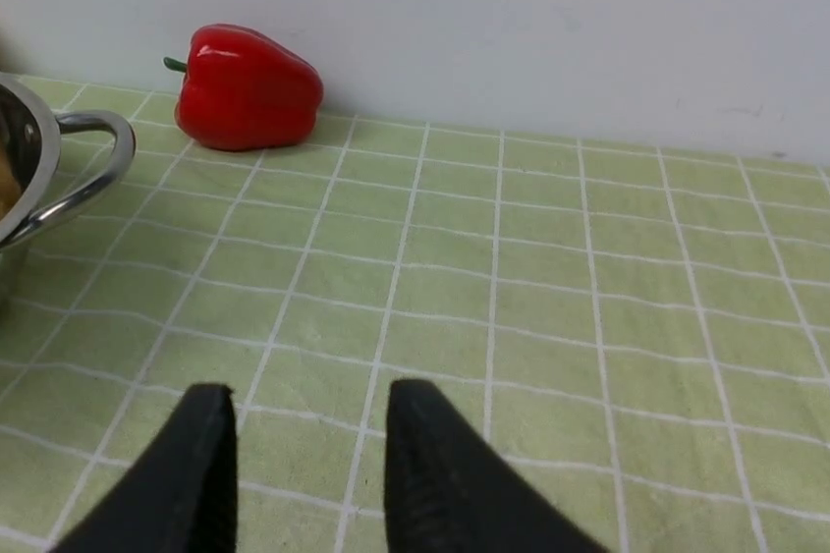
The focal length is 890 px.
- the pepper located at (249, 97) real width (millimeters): 88
